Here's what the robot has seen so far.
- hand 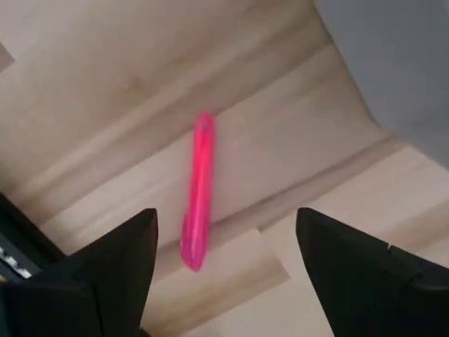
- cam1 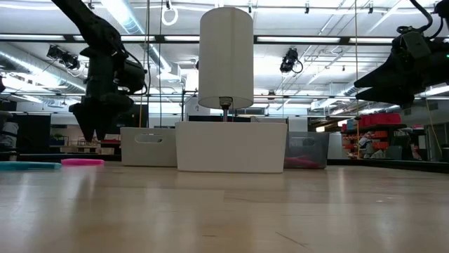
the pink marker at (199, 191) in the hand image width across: 0.5 in
